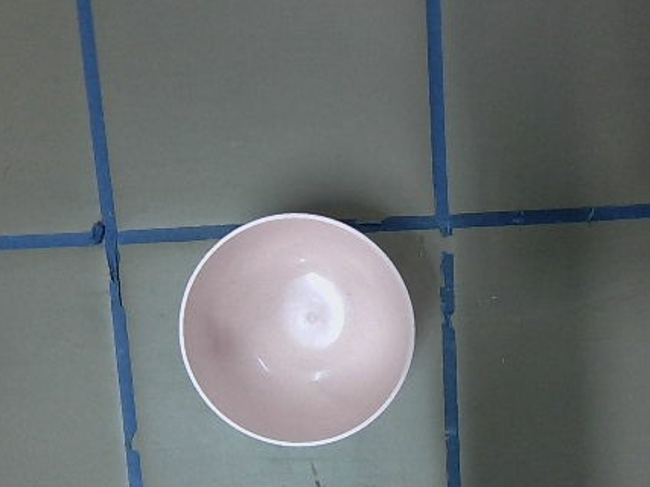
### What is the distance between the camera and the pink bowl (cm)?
Approximately 50.3 cm.

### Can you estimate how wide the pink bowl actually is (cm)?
Approximately 14.8 cm.

